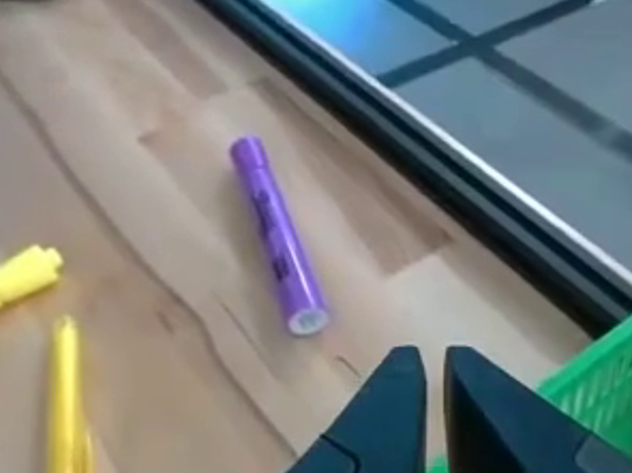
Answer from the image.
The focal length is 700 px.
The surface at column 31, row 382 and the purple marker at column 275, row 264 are 4.3 inches apart.
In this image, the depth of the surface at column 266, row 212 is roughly 12.7 inches.
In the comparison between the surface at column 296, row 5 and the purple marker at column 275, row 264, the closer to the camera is the purple marker at column 275, row 264.
